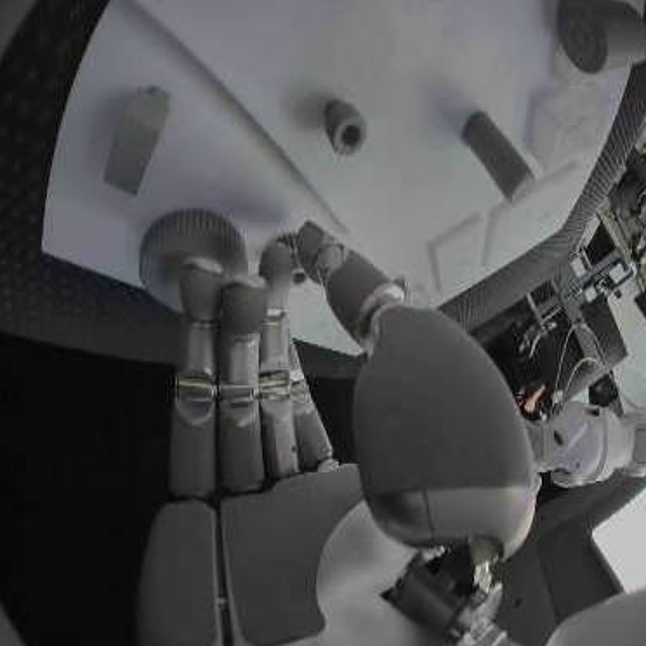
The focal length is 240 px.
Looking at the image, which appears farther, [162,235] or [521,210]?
[521,210]

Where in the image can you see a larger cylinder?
(599,33)

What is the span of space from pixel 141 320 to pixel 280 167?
5.55 inches

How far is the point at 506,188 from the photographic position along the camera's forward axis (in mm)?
73

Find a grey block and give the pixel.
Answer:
(138, 141)

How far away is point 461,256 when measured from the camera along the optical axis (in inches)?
8.14

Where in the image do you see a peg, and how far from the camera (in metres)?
(494,151), 0.074 metres

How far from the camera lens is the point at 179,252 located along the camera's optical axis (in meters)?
0.098

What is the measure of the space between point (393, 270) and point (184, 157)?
16.9 cm

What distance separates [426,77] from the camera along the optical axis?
0.213ft

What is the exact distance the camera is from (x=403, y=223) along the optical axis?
0.145 m

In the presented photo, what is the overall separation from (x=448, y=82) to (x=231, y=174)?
97 millimetres

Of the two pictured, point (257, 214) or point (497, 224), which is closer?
point (257, 214)

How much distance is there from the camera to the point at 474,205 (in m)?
0.148

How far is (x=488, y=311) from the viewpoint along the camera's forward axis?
497mm

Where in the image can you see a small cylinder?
[346, 125]

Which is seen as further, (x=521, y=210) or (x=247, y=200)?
(x=521, y=210)

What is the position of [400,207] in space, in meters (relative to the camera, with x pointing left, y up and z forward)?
(-0.046, 0.056, 0.129)

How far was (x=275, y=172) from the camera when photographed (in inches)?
3.90

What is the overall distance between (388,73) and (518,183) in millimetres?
61

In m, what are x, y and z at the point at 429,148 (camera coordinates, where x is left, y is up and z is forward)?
(-0.050, 0.068, 0.094)
